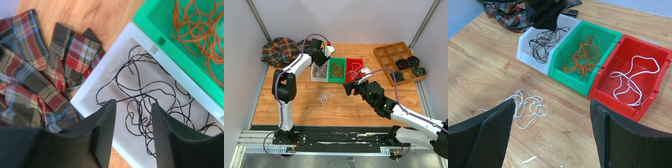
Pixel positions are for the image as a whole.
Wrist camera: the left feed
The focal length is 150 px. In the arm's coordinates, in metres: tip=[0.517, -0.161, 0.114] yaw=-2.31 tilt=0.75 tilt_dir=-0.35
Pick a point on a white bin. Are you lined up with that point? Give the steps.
White bin: at (103, 68)
Where the gripper would land if lowered vertically: (152, 88)
Error right in the picture ≈ -0.037 m
Error up in the picture ≈ 0.034 m
Picture right, in the arm's axes = (cos(yaw), sin(yaw)) = (cos(-2.31), sin(-2.31)) = (-0.674, -0.739)
Picture up, in the arm's axes = (-sin(yaw), cos(yaw)) = (0.739, -0.674)
Move = error right · picture right + error up · picture up = -0.037 · (-0.674, -0.739) + 0.034 · (0.739, -0.674) = (0.050, 0.004) m
Goal = tip + move = (0.517, -0.161) + (0.050, 0.004) = (0.567, -0.157) m
Length of the move = √(0.050² + 0.004²) = 0.050 m
Lined up (within 0.02 m)? 0.050 ≥ 0.02, so no
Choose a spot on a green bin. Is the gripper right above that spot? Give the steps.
Green bin: at (200, 75)
Where the gripper would land if lowered vertically: (152, 88)
Error right in the picture ≈ 0.059 m
Error up in the picture ≈ 0.031 m
Picture right, in the arm's axes = (cos(yaw), sin(yaw)) = (cos(-2.31), sin(-2.31)) = (-0.674, -0.739)
Picture up, in the arm's axes = (-sin(yaw), cos(yaw)) = (0.739, -0.674)
Move = error right · picture right + error up · picture up = 0.059 · (-0.674, -0.739) + 0.031 · (0.739, -0.674) = (-0.017, -0.064) m
Goal = tip + move = (0.517, -0.161) + (-0.017, -0.064) = (0.500, -0.225) m
Length of the move = √((-0.017)² + (-0.064)²) = 0.066 m
Lined up (within 0.02 m)? 0.066 ≥ 0.02, so no
